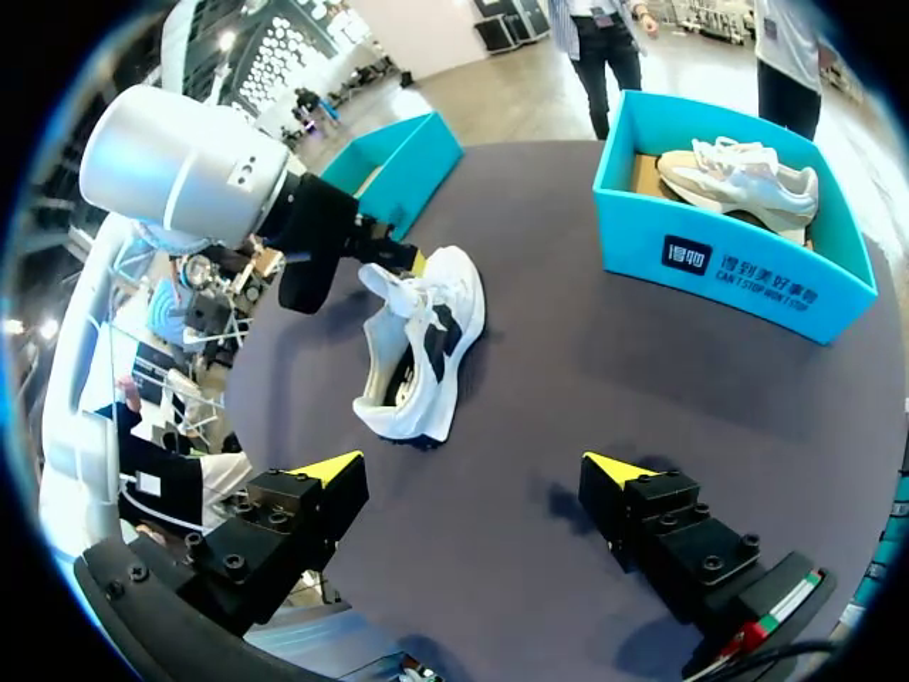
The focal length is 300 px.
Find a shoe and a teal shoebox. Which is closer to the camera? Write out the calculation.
Shoe: at (431, 318), depth ≈ 36.0 cm
Teal shoebox: at (676, 245), depth ≈ 25.1 cm
Depths: 25.1 < 36.0
Answer: teal shoebox
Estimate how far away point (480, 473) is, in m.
0.345
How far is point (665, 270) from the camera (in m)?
0.300
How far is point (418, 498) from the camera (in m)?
0.366
